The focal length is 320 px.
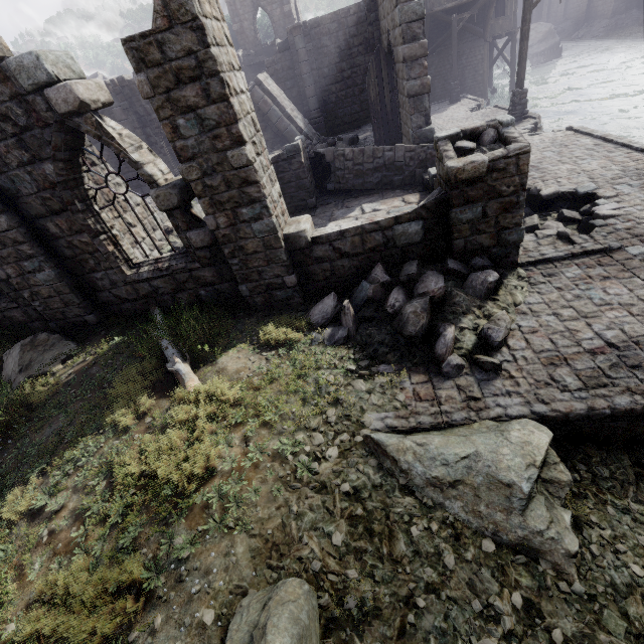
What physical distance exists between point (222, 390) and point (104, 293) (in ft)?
16.6

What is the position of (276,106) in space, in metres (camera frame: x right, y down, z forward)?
(-2.45, -11.56, 17.25)

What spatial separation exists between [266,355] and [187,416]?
1.85m

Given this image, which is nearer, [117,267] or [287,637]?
[287,637]

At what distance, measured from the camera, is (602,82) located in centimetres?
2562

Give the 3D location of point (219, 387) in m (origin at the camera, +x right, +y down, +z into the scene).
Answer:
(-1.74, 1.12, 5.49)

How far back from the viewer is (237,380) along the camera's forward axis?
233 inches

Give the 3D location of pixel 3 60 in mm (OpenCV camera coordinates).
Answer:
(-5216, -4276, 5273)

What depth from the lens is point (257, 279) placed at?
7.30 m

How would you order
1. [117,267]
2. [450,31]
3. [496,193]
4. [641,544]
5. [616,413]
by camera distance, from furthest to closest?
[450,31] → [117,267] → [496,193] → [616,413] → [641,544]

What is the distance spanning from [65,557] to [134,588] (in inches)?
46.5

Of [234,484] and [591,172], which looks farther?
[591,172]

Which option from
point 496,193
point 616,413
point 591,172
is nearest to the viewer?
point 616,413

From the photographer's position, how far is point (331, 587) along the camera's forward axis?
3.29 metres

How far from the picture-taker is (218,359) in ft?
21.3

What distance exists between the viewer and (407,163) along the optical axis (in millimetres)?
10508

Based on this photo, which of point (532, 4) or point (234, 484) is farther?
point (532, 4)

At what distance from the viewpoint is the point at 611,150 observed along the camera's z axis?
1033 centimetres

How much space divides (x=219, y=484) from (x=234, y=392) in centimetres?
152

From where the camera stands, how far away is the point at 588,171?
9609 millimetres

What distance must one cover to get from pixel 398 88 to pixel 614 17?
44.7m

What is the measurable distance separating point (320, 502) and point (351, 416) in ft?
4.40

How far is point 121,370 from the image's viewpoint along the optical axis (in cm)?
675
